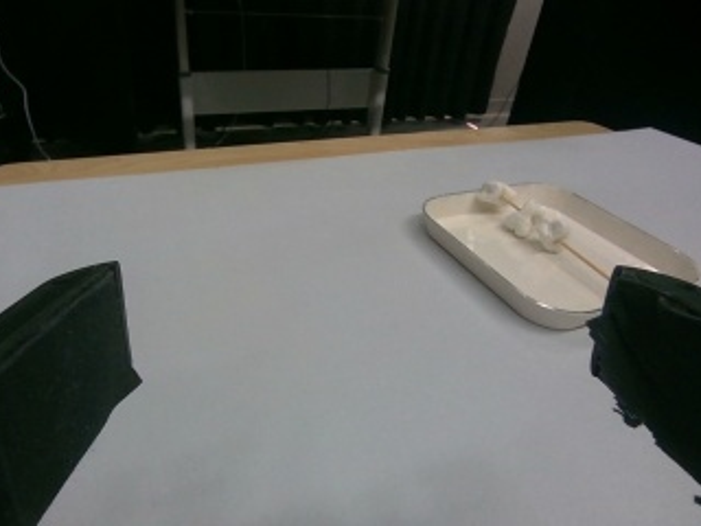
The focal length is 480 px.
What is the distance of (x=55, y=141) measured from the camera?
159.6 centimetres

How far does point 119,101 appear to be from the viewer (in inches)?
59.92

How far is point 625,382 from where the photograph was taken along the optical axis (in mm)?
81

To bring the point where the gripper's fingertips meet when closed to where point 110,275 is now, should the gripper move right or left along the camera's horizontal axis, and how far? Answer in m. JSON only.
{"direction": "left", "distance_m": 0.043}

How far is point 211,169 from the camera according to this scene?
430mm

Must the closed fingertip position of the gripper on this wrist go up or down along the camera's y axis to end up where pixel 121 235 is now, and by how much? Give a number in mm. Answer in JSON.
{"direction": "up", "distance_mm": 27}

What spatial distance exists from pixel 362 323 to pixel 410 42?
2262 millimetres

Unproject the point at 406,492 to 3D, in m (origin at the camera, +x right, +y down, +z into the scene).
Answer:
(0.022, 0.093, 0.195)

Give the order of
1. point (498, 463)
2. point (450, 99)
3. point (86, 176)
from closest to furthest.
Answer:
1. point (498, 463)
2. point (86, 176)
3. point (450, 99)

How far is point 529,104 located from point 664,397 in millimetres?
1573

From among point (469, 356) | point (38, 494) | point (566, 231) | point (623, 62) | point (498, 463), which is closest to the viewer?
point (38, 494)

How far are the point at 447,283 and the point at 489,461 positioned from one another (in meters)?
0.130

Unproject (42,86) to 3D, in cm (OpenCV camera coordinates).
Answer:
(-101.8, -58.5, 149.4)

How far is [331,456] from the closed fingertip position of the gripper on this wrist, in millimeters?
117

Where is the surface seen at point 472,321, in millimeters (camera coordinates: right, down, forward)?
(72, 35, 290)

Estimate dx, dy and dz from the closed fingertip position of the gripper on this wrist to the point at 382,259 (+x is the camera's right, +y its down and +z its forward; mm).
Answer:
(20, -10, 221)

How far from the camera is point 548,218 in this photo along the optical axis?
1.183 ft

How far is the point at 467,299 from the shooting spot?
1.011 feet

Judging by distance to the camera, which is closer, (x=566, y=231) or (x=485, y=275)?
(x=485, y=275)

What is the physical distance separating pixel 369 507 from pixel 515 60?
280.7cm

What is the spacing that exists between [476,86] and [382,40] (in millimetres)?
970

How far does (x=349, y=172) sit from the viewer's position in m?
0.454

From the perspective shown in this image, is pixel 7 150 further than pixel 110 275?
Yes

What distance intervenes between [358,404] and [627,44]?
1.229 meters

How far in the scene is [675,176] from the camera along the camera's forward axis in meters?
0.529

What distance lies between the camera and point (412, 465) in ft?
0.674

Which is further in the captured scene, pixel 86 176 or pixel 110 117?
pixel 110 117
